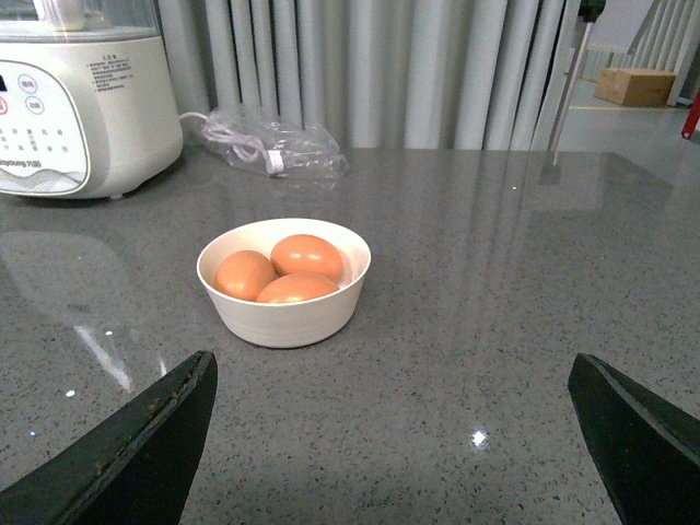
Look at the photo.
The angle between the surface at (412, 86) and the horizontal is 87°.
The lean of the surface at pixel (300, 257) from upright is 55°.
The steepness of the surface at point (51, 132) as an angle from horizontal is 89°.
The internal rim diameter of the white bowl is 0.11 m.
